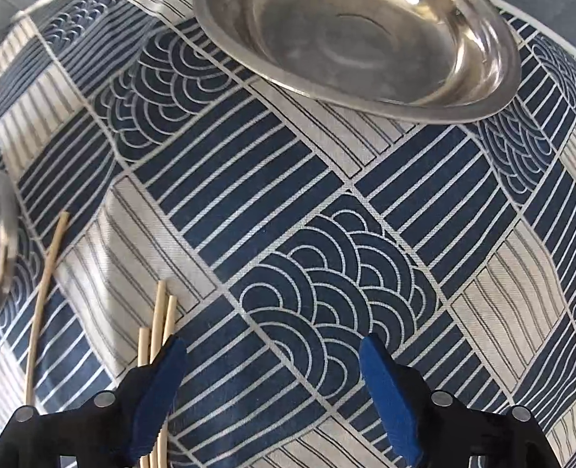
- the point at (441, 98) range from camera: 130 mm
- camera range to the point at (324, 151): 138 mm
- the point at (468, 64) camera distance: 126 mm
- measured depth of the point at (372, 412): 120 mm
- the point at (28, 216) depth: 134 mm
